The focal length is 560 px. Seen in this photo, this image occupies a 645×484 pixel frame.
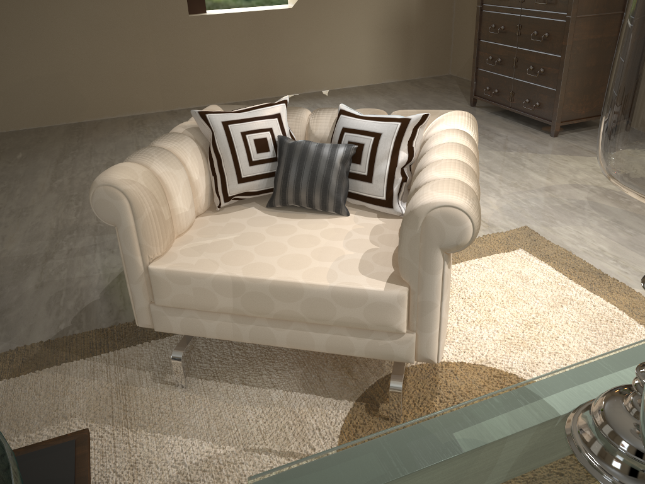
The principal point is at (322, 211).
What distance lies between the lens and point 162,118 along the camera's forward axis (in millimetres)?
3692

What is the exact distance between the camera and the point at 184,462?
116 cm

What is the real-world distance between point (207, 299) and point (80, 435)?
0.36 metres

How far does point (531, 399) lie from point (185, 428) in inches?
286

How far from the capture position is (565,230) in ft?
6.75

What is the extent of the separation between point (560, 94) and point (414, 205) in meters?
2.22

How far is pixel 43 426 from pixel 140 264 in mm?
430

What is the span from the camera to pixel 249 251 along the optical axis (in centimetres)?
128

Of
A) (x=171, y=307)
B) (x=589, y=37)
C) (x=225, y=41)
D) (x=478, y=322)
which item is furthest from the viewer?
(x=225, y=41)

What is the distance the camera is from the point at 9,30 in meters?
3.35

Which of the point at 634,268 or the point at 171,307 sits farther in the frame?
the point at 634,268

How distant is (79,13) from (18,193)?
143cm

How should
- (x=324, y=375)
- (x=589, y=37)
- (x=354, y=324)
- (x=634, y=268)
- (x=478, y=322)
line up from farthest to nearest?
(x=589, y=37), (x=634, y=268), (x=478, y=322), (x=324, y=375), (x=354, y=324)

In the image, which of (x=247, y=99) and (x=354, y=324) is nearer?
(x=354, y=324)

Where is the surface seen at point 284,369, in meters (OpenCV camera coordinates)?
(-0.10, 0.40, 1.41)

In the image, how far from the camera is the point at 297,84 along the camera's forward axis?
13.6 feet

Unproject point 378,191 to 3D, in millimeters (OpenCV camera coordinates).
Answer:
(140, -51, 1402)

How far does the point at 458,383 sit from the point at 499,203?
112 centimetres

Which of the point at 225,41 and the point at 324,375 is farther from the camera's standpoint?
the point at 225,41

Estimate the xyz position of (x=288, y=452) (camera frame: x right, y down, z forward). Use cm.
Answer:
(-7, 51, 118)

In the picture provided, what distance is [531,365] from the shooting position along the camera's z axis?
1396mm

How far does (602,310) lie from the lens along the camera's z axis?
1.58 m

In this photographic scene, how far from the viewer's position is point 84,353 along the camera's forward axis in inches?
59.2
